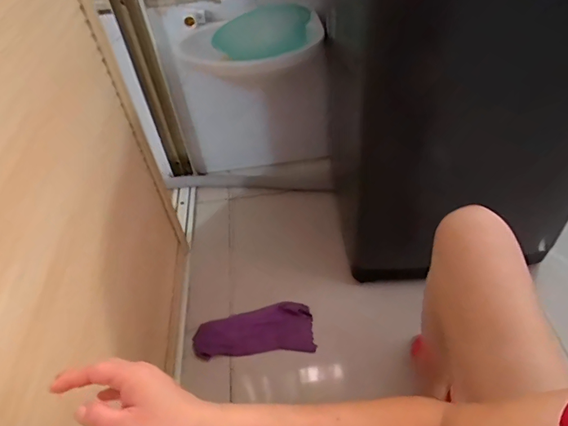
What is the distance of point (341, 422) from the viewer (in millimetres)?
381

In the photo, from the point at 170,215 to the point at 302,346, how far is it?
52.6 cm

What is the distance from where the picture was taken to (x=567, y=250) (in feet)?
4.02

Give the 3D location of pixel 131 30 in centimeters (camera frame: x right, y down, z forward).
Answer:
(-45.0, -53.8, 125.2)

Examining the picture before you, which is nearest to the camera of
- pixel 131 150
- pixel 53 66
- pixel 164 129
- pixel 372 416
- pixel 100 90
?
pixel 372 416

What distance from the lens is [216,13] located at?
127.9 centimetres

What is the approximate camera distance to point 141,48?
129.1 centimetres

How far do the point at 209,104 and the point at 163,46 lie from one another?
284 millimetres

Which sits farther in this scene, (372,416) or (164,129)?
(164,129)

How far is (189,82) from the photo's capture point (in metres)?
1.49

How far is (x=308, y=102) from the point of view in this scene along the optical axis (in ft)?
4.89

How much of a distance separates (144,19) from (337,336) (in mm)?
1120

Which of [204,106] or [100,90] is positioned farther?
[204,106]

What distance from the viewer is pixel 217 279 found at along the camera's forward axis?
135.0 centimetres

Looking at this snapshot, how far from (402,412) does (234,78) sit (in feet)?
3.46

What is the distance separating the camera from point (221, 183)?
1651 millimetres

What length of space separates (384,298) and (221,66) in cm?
81.1

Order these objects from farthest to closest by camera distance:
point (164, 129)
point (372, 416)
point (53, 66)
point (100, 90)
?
1. point (164, 129)
2. point (100, 90)
3. point (53, 66)
4. point (372, 416)

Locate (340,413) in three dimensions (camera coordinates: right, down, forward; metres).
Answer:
(0.051, 0.181, 0.384)

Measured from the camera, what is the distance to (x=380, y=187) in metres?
1.06

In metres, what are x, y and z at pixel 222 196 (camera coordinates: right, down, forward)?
(-0.238, -0.062, 1.638)

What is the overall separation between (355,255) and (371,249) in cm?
4.5

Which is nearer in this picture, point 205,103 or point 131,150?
point 131,150
